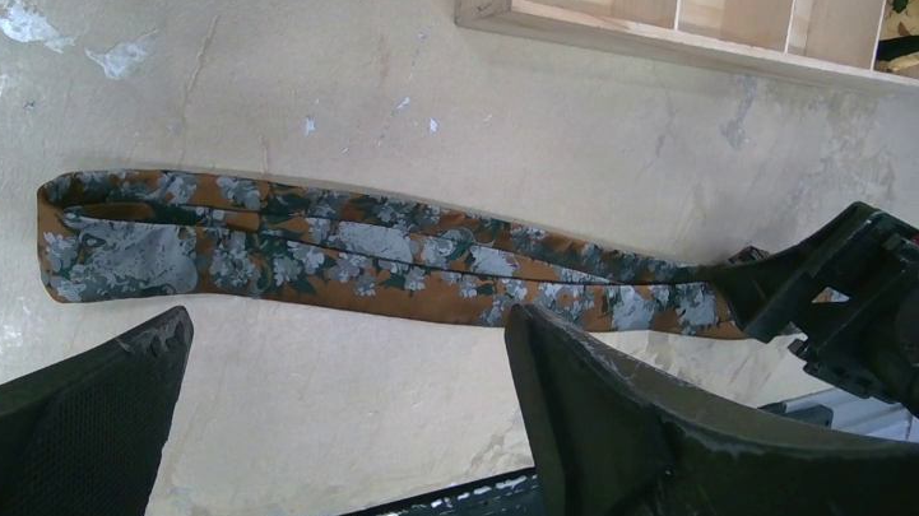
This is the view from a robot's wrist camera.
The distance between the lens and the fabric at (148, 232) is 21.5 cm.
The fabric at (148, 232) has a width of 6.4 cm.
